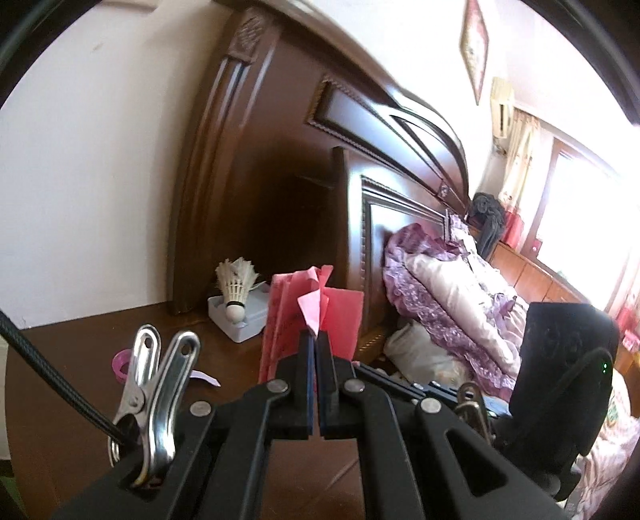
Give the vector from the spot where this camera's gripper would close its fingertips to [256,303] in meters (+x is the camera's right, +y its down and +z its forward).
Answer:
(-0.085, 0.013, 0.231)

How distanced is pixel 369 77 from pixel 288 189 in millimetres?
253

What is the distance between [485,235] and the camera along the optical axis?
2.07 metres

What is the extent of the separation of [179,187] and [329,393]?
0.939ft

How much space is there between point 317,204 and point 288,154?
91mm

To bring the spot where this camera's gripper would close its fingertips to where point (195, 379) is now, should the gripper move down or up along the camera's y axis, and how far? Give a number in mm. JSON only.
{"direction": "down", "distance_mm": 88}

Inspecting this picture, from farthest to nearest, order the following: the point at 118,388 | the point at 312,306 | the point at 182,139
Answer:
1. the point at 182,139
2. the point at 118,388
3. the point at 312,306

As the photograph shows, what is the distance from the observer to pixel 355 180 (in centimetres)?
32.6

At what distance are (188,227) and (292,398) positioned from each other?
10.59 inches

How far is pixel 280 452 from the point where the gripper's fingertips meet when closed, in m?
0.16

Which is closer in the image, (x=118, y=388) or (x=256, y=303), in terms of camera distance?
(x=118, y=388)

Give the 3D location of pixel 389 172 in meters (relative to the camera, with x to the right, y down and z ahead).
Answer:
(0.146, -0.187, 0.420)

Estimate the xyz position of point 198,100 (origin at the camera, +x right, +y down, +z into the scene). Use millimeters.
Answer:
(-136, -204, 216)

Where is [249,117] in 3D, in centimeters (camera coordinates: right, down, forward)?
(-8.0, -19.3, 25.8)

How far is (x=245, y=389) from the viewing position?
25.2 centimetres

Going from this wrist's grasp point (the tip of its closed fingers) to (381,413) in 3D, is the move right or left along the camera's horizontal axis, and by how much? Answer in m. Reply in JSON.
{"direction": "right", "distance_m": 0.021}

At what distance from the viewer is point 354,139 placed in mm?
409

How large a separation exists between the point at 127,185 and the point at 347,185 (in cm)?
28.5

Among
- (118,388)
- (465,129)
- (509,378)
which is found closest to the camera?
(118,388)

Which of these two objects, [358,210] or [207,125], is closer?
[207,125]

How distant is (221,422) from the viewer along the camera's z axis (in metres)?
0.06

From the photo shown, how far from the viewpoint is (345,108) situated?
351 mm

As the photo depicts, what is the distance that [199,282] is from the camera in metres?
0.33

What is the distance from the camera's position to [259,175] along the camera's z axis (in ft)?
1.05

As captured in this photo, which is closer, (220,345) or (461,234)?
(220,345)

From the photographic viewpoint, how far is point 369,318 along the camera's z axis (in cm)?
39.4

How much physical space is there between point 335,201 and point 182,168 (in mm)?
205
